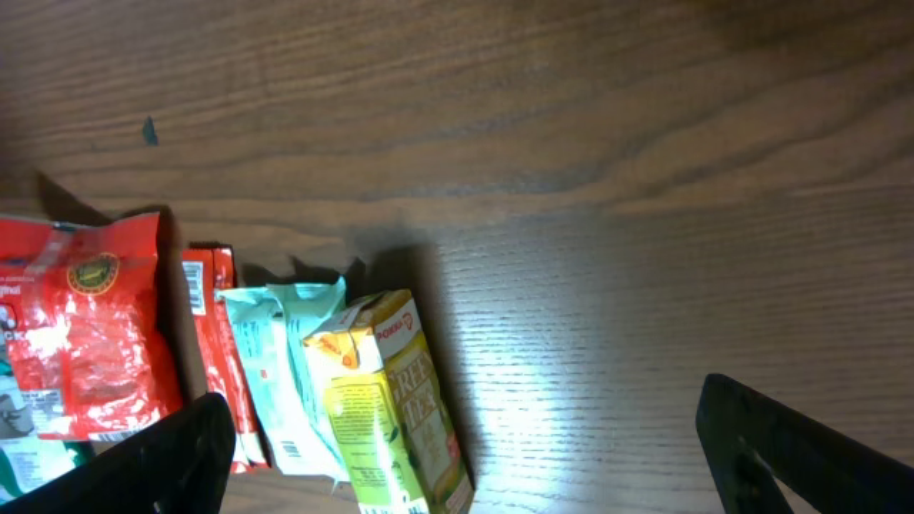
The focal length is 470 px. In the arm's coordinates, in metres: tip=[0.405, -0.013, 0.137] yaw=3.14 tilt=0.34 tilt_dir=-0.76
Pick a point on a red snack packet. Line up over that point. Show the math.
Red snack packet: at (90, 356)
Spot straight below the gripper: (527, 269)
Offset right in the image ≈ -0.257 m
Offset up in the image ≈ -0.062 m
Image right, in the arm's axes = (cos(yaw), sin(yaw)) = (cos(3.14), sin(3.14)) = (-1.000, 0.002)
Image up, in the arm's axes = (-sin(yaw), cos(yaw)) = (-0.002, -1.000)
Move = offset right × image right + offset up × image up = -0.257 × (-1.000, 0.002) + (-0.062) × (-0.002, -1.000) = (0.257, 0.061) m
Target = tip + move = (0.405, -0.013) + (0.257, 0.061) = (0.662, 0.048) m
Distance to move = √(0.257² + 0.061²) = 0.264 m
Already lined up (within 0.02 m)? 0.264 ≥ 0.02, so no
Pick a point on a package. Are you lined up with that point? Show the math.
Package: at (382, 393)
Spot straight below the gripper: (527, 269)
Offset right in the image ≈ -0.059 m
Offset up in the image ≈ -0.050 m
Image right, in the arm's axes = (cos(yaw), sin(yaw)) = (cos(3.14), sin(3.14)) = (-1.000, 0.002)
Image up, in the arm's axes = (-sin(yaw), cos(yaw)) = (-0.002, -1.000)
Move = offset right × image right + offset up × image up = -0.059 × (-1.000, 0.002) + (-0.050) × (-0.002, -1.000) = (0.059, 0.050) m
Target = tip + move = (0.405, -0.013) + (0.059, 0.050) = (0.464, 0.037) m
Distance to move = √(0.059² + 0.050²) = 0.077 m
Lined up (within 0.02 m)? 0.077 ≥ 0.02, so no
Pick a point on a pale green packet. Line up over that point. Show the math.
Pale green packet: at (277, 313)
Spot straight below the gripper: (527, 269)
Offset right in the image ≈ -0.132 m
Offset up in the image ≈ -0.028 m
Image right, in the arm's axes = (cos(yaw), sin(yaw)) = (cos(3.14), sin(3.14)) = (-1.000, 0.002)
Image up, in the arm's axes = (-sin(yaw), cos(yaw)) = (-0.002, -1.000)
Move = offset right × image right + offset up × image up = -0.132 × (-1.000, 0.002) + (-0.028) × (-0.002, -1.000) = (0.132, 0.028) m
Target = tip + move = (0.405, -0.013) + (0.132, 0.028) = (0.537, 0.015) m
Distance to move = √(0.132² + 0.028²) = 0.135 m
Already lined up (within 0.02 m)? 0.135 ≥ 0.02, so no
